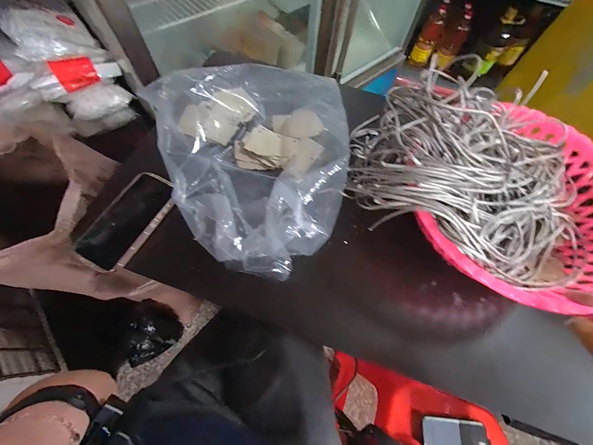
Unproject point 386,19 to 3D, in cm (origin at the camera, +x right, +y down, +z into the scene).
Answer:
(40.7, -91.4, 113.4)

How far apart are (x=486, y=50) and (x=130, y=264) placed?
6.209 feet

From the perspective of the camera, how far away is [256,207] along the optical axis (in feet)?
1.390

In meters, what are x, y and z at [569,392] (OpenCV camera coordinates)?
(0.365, 0.227, 0.335)

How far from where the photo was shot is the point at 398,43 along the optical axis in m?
1.206

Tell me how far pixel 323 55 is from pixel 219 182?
27.67 inches

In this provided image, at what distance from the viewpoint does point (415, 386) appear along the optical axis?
0.577 metres

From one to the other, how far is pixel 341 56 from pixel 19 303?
117.6cm

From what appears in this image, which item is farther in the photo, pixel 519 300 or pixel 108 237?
pixel 108 237

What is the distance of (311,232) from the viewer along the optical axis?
36.3cm

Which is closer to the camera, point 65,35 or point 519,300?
point 519,300

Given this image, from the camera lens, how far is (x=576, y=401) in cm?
32.7

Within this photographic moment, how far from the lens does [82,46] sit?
22.98 inches

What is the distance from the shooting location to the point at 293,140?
44.5 centimetres

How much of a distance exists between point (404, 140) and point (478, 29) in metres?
1.580

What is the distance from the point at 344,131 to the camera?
1.311ft

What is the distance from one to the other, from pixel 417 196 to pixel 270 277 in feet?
0.706

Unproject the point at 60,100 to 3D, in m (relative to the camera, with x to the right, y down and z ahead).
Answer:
(-0.635, -0.328, 0.674)

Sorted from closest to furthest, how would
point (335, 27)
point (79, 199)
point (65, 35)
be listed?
point (79, 199)
point (65, 35)
point (335, 27)

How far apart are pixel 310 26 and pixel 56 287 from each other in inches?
37.89

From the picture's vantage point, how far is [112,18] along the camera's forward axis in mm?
443

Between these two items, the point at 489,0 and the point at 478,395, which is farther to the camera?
the point at 489,0

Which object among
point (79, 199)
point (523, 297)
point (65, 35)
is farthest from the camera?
point (65, 35)
